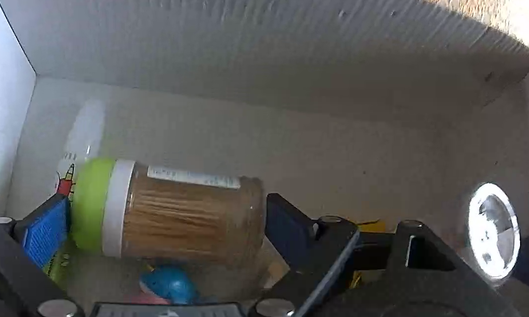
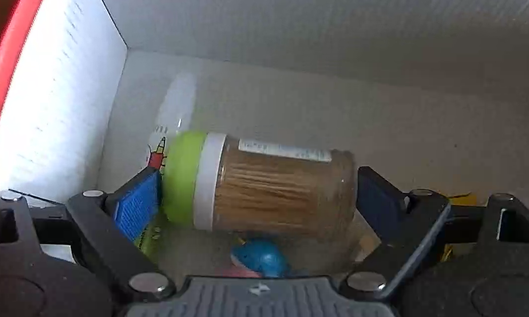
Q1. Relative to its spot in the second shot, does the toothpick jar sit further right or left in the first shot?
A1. left

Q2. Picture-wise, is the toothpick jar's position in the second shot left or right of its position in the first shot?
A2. right

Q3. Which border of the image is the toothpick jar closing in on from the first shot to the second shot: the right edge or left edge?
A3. right edge

